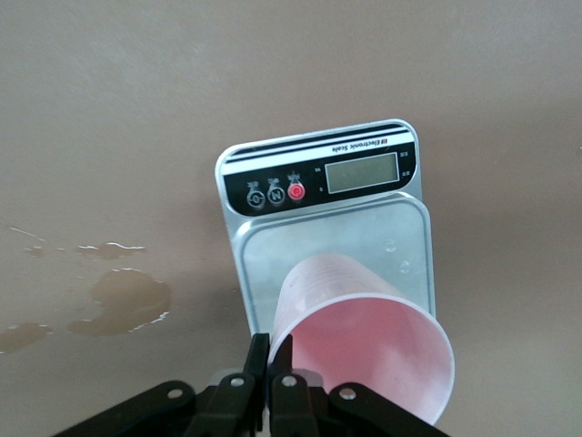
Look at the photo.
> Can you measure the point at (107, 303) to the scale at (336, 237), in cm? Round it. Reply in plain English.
It comes to 19 centimeters.
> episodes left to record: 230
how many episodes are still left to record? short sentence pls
There are 230 episodes left to record.
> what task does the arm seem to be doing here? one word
Pouring
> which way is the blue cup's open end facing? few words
Cup is pink, faces the camera
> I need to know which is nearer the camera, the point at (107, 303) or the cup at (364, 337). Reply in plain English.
The cup at (364, 337) is closer to the camera.
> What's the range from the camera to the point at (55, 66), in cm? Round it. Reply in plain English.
The depth is 23 centimeters.
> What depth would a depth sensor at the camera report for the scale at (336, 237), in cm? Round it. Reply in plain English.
Roughly 25 centimeters.
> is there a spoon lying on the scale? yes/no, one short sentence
No, there is no spoon on the scale.
